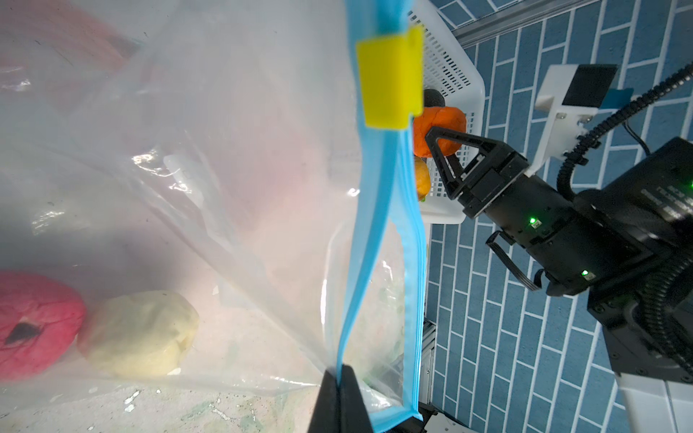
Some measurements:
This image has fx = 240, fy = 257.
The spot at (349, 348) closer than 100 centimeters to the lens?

Yes

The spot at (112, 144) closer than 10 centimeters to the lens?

No

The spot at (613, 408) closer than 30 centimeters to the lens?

No

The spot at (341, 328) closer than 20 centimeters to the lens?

Yes

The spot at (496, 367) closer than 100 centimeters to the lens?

Yes

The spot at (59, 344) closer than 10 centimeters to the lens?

No

